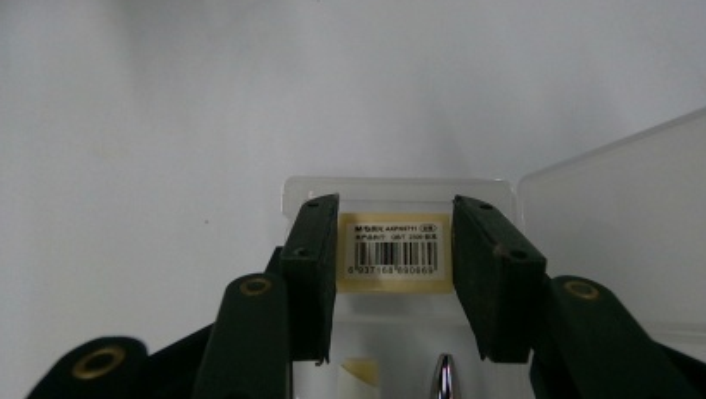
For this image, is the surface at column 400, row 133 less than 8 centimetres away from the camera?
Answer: No
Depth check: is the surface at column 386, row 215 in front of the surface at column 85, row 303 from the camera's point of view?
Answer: Yes
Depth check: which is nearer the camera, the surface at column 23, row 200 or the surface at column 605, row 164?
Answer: The surface at column 605, row 164
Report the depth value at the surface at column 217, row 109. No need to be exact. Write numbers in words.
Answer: Fifteen centimetres
